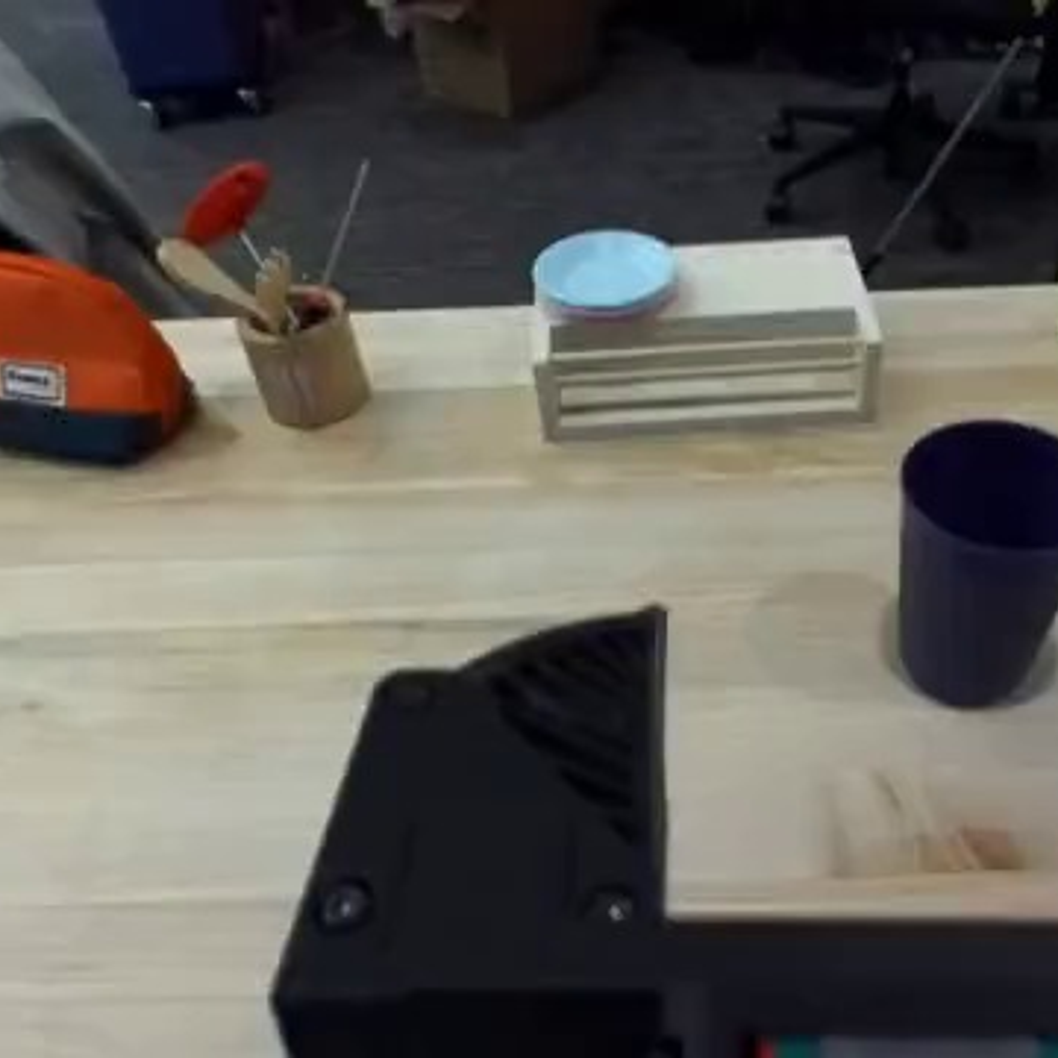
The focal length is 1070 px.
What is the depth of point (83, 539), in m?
0.549
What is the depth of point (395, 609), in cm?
50.5
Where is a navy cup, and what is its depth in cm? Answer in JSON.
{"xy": [1000, 559], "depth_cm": 37.2}
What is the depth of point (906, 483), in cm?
40.8
